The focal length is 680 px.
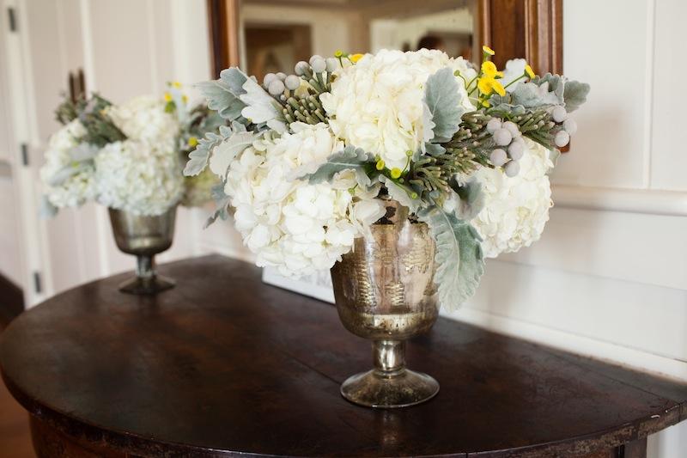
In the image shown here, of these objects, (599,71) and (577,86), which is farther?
(599,71)

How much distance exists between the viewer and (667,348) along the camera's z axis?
1087mm

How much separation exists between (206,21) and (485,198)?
156 centimetres

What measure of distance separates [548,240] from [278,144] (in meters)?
0.61

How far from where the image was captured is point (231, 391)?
3.59 feet

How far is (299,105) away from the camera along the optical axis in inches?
35.0

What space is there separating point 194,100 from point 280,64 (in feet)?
1.45

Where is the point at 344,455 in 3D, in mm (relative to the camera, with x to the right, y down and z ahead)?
(2, 284, 858)

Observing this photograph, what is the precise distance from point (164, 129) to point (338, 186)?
3.14ft

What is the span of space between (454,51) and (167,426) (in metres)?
0.87

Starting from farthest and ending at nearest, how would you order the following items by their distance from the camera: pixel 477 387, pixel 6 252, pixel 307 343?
pixel 6 252
pixel 307 343
pixel 477 387

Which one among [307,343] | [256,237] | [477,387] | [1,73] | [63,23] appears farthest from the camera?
[1,73]

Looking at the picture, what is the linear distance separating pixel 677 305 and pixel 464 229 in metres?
0.46

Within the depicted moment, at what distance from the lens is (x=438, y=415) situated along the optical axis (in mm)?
971

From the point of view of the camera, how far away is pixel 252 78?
910 millimetres

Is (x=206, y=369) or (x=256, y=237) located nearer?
(x=256, y=237)

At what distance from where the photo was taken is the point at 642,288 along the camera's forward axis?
1.12 meters

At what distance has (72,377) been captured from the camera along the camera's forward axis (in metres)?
1.18

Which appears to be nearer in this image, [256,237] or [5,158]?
[256,237]

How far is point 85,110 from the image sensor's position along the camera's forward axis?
5.56ft

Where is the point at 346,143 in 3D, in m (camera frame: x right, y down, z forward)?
(0.00, -0.11, 0.85)

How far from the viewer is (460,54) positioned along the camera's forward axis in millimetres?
1340

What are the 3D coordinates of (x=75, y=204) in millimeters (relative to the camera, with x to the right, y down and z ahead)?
(-687, -62, 1754)
